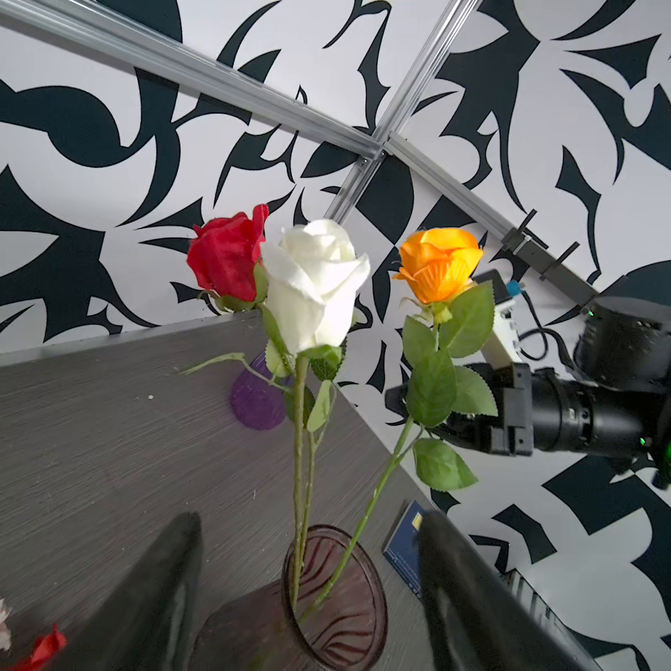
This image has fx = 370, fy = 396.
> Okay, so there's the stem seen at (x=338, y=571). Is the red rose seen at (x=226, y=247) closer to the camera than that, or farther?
closer
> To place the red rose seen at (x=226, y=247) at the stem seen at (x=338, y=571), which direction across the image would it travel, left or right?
right
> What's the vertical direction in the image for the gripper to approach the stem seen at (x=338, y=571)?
down
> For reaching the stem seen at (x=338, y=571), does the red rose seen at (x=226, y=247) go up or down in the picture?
down
